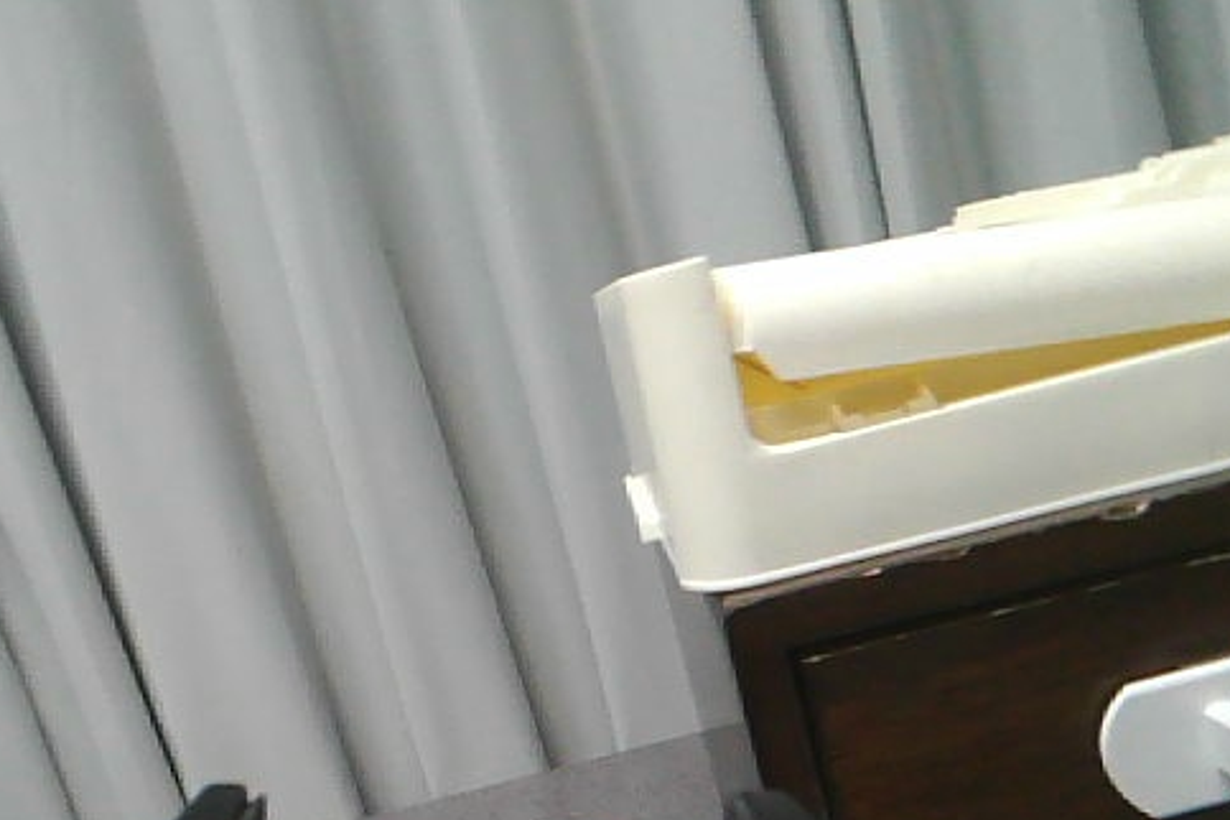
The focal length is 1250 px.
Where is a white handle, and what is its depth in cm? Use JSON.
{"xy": [1203, 721], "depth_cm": 25.9}
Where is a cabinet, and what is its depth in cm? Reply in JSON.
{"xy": [999, 775], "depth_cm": 27.0}
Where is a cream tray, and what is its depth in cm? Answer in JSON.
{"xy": [897, 416], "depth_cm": 27.4}
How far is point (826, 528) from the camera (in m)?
0.273
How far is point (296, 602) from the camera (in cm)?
83.4
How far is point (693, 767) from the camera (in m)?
0.753
